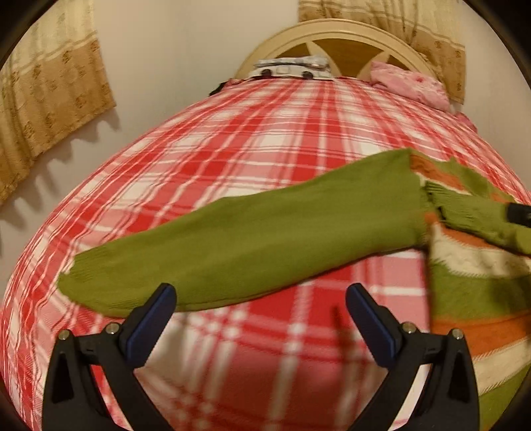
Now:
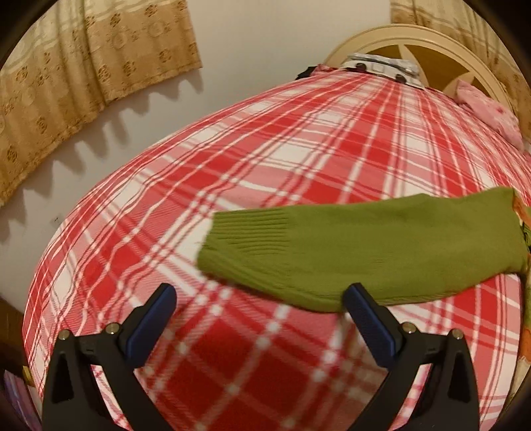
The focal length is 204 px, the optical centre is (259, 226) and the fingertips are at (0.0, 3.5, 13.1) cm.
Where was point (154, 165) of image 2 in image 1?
[55, 222]
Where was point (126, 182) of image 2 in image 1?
[41, 239]
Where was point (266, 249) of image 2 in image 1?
[90, 277]
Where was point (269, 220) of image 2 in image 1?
[96, 255]
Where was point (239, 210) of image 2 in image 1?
[84, 251]
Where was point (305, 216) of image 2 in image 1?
[118, 247]
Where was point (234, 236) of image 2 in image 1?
[78, 270]
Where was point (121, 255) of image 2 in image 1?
[36, 294]
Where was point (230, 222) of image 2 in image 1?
[79, 260]
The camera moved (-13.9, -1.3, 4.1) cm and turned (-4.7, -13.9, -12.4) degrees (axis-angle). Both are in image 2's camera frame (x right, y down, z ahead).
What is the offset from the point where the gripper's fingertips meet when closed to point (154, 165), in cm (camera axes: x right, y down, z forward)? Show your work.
Same point in image 1: (55, 222)
Lens distortion: too large to triangulate
Estimated depth ≈ 26.6 cm
Right of the camera ≈ -15.7 cm
Down from the camera ≈ -9.2 cm
From the fingertips = (right, down, depth) - fingertips = (-15.7, -9.2, 26.6) - (0.0, 3.5, 13.1) = (-15.7, -12.7, 13.5) cm
Between the fingers? no
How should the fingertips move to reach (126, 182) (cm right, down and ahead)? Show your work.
Same point in image 1: (41, 239)
Lens distortion: too large to triangulate
Estimated depth ≈ 25.3 cm
Right of the camera ≈ -19.9 cm
Down from the camera ≈ -6.6 cm
From the fingertips = (right, down, depth) - fingertips = (-19.9, -6.6, 25.3) - (0.0, 3.5, 13.1) = (-19.9, -10.1, 12.2) cm
Between the fingers? no
